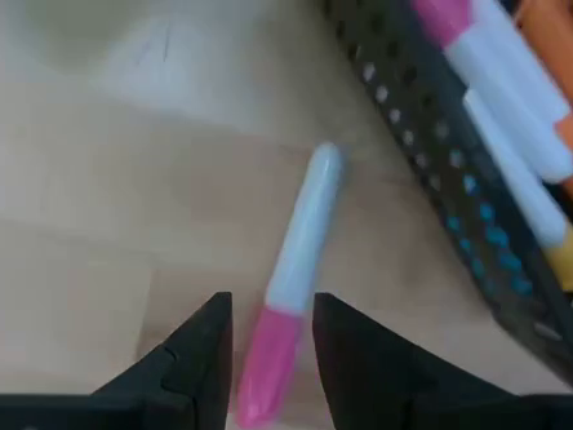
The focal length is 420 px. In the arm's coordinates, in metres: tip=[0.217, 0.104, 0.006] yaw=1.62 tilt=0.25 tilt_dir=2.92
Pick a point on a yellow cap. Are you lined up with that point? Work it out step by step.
Yellow cap: at (569, 258)
Going straight down, the gripper lands at: (264, 284)
Error right in the image ≈ 0.083 m
Error up in the image ≈ 0.012 m
Image right, in the arm's axes = (cos(yaw), sin(yaw)) = (cos(1.62), sin(1.62)) = (-0.049, 0.999)
Image up, in the arm's axes = (-sin(yaw), cos(yaw)) = (-0.999, -0.049)
Move = error right * image right + error up * image up = 0.083 * (-0.049, 0.999) + 0.012 * (-0.999, -0.049) = (-0.016, 0.082) m
Goal = tip + move = (0.217, 0.104) + (-0.016, 0.082) = (0.201, 0.186) m
Length of the move = sqrt((-0.016)^2 + 0.082^2) = 0.084 m
Lined up (within 0.02 m)? 0.084 >= 0.02, so no
